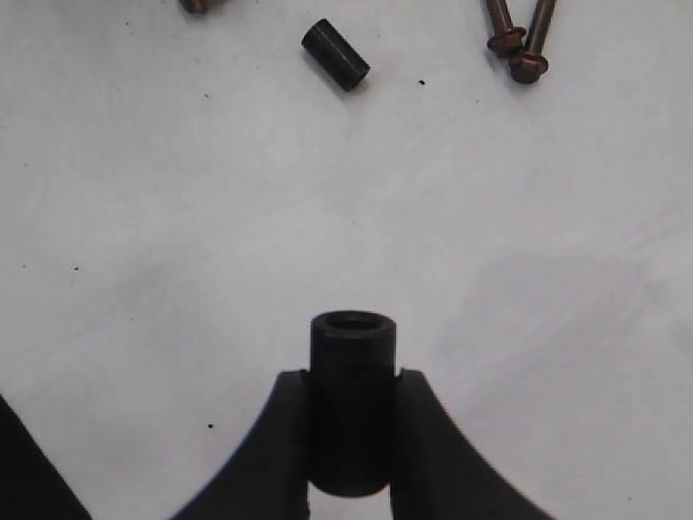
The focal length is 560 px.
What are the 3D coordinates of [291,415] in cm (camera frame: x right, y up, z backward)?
(-0.9, -2.6, -9.6)

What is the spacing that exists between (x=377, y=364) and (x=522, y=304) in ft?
0.75

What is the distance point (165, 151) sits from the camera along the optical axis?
288mm

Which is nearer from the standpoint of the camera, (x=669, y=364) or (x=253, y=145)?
(x=253, y=145)

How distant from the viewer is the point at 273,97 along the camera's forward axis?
0.969 feet

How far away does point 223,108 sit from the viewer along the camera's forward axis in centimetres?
29.2

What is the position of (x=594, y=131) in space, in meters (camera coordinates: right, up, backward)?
(0.142, 0.074, -0.321)

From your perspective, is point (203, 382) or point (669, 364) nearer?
point (203, 382)

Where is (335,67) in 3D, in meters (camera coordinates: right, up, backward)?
(-0.006, 0.100, -0.287)

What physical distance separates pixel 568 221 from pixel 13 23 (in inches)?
12.26

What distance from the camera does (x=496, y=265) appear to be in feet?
1.03

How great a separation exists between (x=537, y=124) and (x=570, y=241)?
69mm

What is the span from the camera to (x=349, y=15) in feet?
0.99

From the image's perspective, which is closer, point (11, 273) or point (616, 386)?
point (11, 273)

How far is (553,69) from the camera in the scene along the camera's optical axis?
31.7 centimetres

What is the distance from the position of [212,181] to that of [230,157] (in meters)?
0.02

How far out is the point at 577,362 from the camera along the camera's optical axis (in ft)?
1.05

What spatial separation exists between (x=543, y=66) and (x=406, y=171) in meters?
0.09

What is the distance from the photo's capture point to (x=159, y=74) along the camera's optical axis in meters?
0.29

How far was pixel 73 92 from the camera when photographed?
0.923 feet

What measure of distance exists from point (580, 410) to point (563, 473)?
36 mm
